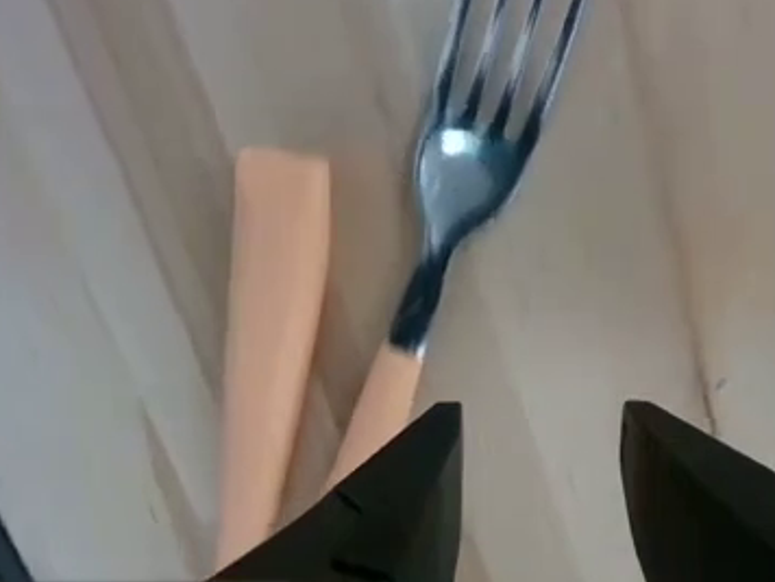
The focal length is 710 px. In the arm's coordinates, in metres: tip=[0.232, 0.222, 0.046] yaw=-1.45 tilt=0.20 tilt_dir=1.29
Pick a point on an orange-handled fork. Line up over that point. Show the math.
Orange-handled fork: at (432, 190)
Where the gripper would land: (583, 343)
Error right in the picture ≈ -0.032 m
Error up in the picture ≈ 0.032 m
Picture right, in the arm's axes = (cos(yaw), sin(yaw)) = (cos(-1.45), sin(-1.45)) = (0.121, -0.993)
Picture up, in the arm's axes = (-sin(yaw), cos(yaw)) = (0.993, 0.121)
Move = error right × picture right + error up × picture up = -0.032 × (0.121, -0.993) + 0.032 × (0.993, 0.121) = (0.028, 0.036) m
New position = tip + move = (0.232, 0.222) + (0.028, 0.036) = (0.260, 0.258) m
Distance to move = √(0.028² + 0.036²) = 0.046 m
Lined up to begin with (within 0.02 m)? 0.046 ≥ 0.02, so no
